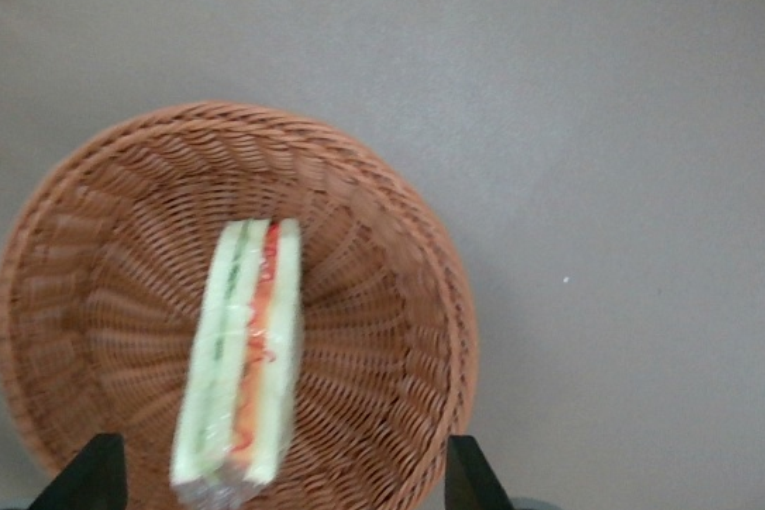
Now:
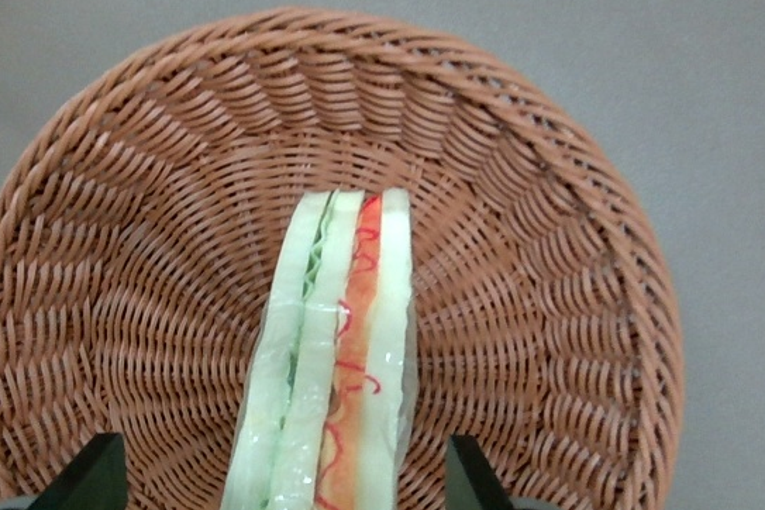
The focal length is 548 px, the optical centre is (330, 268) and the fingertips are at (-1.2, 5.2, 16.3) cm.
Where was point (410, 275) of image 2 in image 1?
[298, 281]
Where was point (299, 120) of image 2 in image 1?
[222, 166]
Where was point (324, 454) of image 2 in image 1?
[237, 401]
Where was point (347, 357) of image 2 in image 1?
[253, 340]
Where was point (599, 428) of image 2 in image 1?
[433, 372]
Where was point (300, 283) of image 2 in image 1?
[224, 291]
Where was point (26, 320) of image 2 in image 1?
[36, 318]
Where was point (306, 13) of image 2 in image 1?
[220, 104]
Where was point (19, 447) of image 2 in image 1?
[36, 407]
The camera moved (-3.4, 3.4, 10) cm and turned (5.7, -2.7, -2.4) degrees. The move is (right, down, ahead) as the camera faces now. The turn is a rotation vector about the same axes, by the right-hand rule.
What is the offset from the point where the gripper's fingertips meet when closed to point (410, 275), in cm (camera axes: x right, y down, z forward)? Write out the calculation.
Same point in image 1: (298, 281)
Lens distortion: small
With the camera's turn undone = (298, 281) rotated by (-5.7, 2.7, 2.4) degrees = (322, 335)
Shift in x = 322 - 410 = -88 px
Pixels from centre = 322 - 330 = -8 px
Depth = (focal length * move right - pixels from centre * move ahead) / shift = (548 * (-3.4) - (-8) * 10) / (-88) = (-1863.2 - (-80)) / (-88) = -1783.2 / (-88) = 20.3 cm
Right of the camera = (x - centre x) * depth / focal length = (410 - 330) * 20.3 / 548 = 3.0 cm
Down from the camera = (y - centre y) * depth / focal length = (275 - 268) * 20.3 / 548 = 0.3 cm
From the fingertips = (right, down, depth) - fingertips = (3.0, 0.3, 20.3) - (-1.2, 5.2, 16.3) = (4.2, -4.9, 4.0) cm
Would the fingertips close on that exact spot? no
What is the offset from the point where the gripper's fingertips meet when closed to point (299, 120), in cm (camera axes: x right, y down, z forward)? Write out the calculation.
Same point in image 1: (222, 166)
Lens distortion: small
With the camera's turn undone = (222, 166) rotated by (-5.7, 2.7, 2.4) degrees = (253, 218)
Shift in y = 218 - 120 = 98 px
Pixels from centre = 218 - 268 = -50 px
Depth = (focal length * move down - pixels from centre * move ahead) / shift = (548 * 3.4 - (-50) * 10) / 98 = (1863.2 - (-500)) / 98 = 2363.2 / 98 = 24.1 cm
Right of the camera = (x - centre x) * depth / focal length = (299 - 330) * 24.1 / 548 = -1.4 cm
Down from the camera = (y - centre y) * depth / focal length = (120 - 268) * 24.1 / 548 = -6.5 cm
From the fingertips = (right, down, depth) - fingertips = (-1.4, -6.5, 24.1) - (-1.2, 5.2, 16.3) = (-0.2, -11.7, 7.8) cm
Would the fingertips close on that exact spot? no
